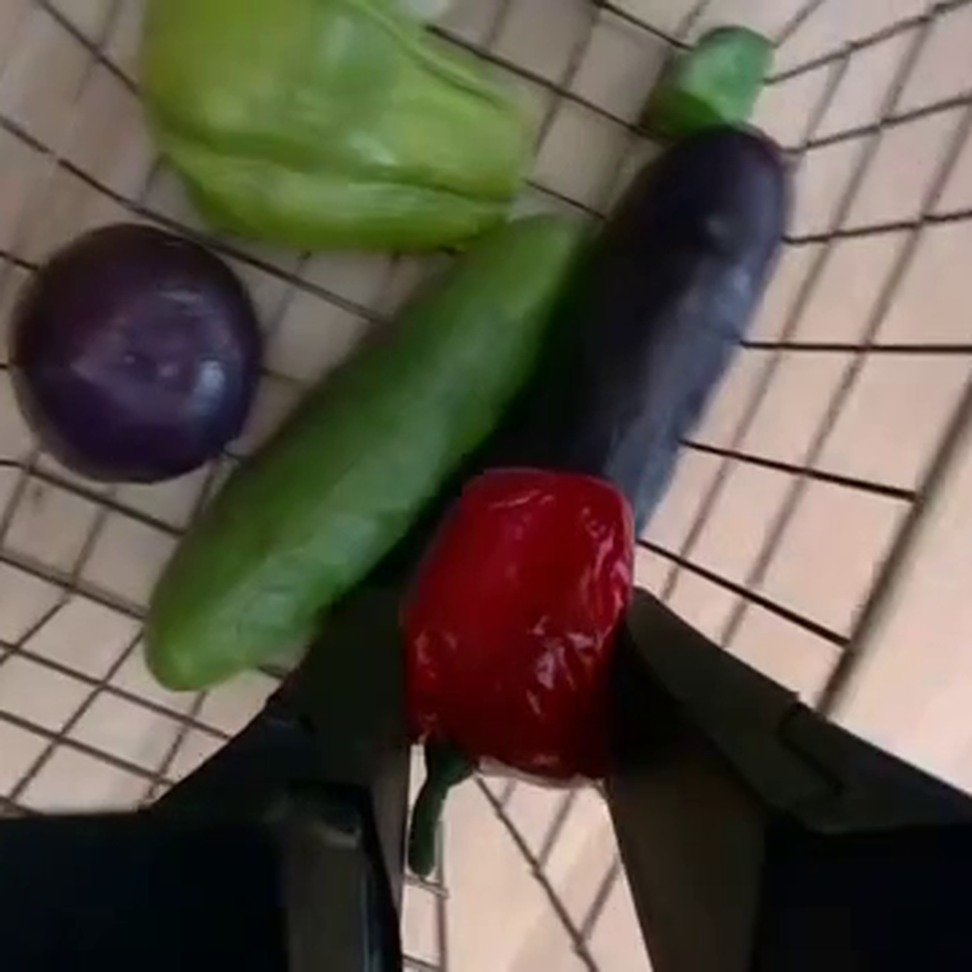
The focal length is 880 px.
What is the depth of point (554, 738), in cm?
8.6
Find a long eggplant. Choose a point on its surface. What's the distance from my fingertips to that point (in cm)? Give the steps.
Where the fingertips would meet: at (498, 636), depth ~ 10.9 cm
Long eggplant: at (665, 298), depth ~ 20.3 cm
Ahead = object depth - fingertip depth = 20.3 - 10.9 = 9.4 cm
Right of the fingertips ~ 4.8 cm
Down from the fingertips ~ -6.2 cm
Total distance = sqrt(ahead**2 + right**2 + down**2) = sqrt(9.4**2 + 4.8**2 + (-6.2)**2) = 12.2 cm
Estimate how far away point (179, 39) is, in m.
0.197
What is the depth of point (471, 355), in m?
0.222
